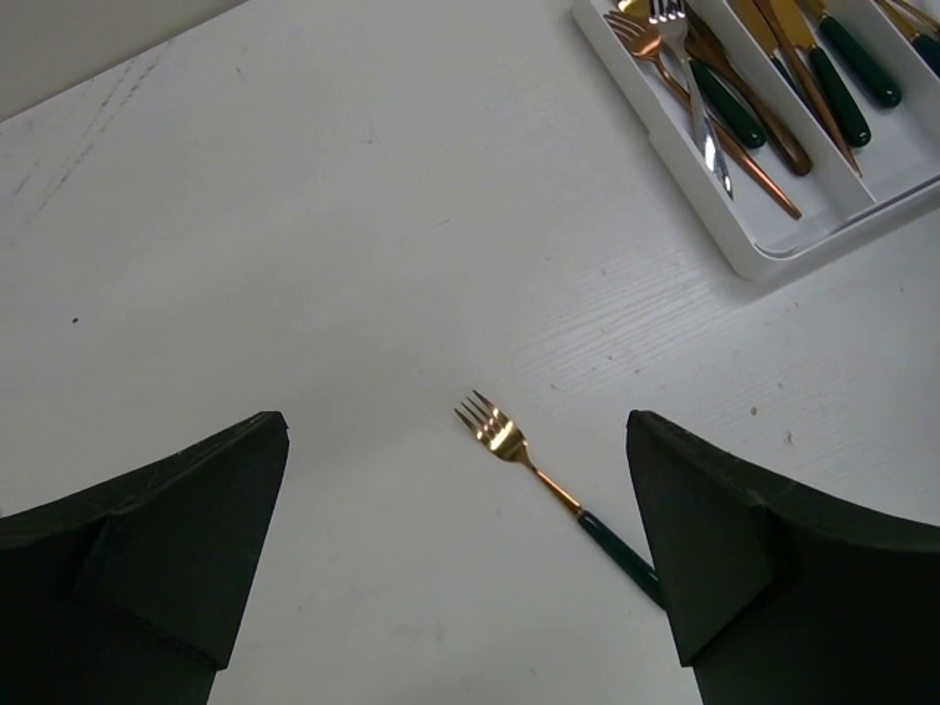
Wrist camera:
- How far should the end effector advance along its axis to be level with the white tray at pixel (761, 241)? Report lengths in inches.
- 8.9in
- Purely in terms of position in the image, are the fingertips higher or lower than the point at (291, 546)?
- higher
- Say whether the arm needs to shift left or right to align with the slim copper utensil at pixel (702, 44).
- right
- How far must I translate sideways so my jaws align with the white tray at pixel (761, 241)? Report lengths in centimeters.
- right 20.2cm
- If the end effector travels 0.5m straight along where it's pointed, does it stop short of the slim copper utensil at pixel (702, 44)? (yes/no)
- no
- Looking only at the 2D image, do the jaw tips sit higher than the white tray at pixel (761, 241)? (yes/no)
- no
